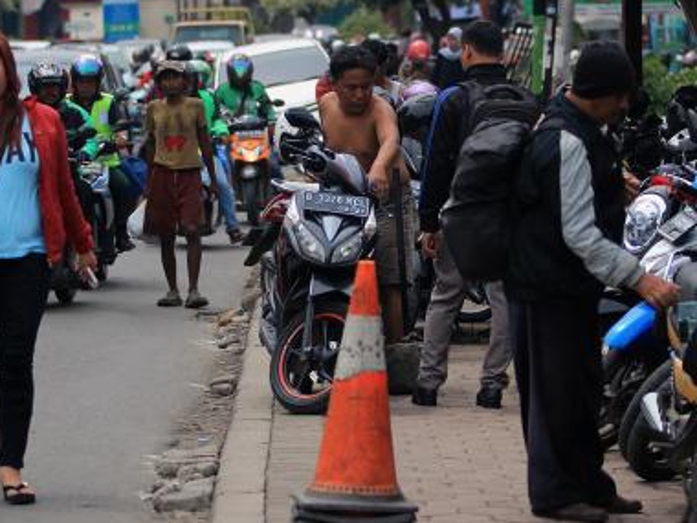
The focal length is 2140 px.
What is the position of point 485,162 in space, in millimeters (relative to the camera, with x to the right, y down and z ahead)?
(485, -351, 7585)

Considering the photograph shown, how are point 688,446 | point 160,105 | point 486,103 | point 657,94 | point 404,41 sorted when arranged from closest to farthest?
1. point 688,446
2. point 486,103
3. point 160,105
4. point 657,94
5. point 404,41

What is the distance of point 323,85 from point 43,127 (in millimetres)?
9160

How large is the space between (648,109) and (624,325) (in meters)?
4.74

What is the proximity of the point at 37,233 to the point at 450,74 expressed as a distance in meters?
14.7

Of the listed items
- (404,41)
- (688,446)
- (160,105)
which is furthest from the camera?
(404,41)

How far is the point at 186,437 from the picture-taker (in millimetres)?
10250

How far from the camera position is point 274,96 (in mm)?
28911

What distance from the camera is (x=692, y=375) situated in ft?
23.9

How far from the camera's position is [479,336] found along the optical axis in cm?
1352

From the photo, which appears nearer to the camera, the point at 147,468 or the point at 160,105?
the point at 147,468

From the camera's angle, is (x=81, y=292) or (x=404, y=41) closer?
(x=81, y=292)

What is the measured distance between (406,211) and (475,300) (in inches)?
102

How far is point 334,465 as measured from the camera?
7.16 metres

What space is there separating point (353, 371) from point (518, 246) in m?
0.86

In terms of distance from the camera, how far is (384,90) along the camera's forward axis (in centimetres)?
1527

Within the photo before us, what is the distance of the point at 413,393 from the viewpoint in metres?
10.7

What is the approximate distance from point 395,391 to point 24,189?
3.23m

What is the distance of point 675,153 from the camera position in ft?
32.9

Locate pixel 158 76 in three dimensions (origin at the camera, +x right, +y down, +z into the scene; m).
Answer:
(-1.39, -1.36, 15.69)

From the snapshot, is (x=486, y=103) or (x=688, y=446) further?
(x=486, y=103)

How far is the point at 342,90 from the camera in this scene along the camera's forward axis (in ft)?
35.8

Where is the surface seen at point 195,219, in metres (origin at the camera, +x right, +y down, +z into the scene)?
(-1.10, -0.30, 15.34)
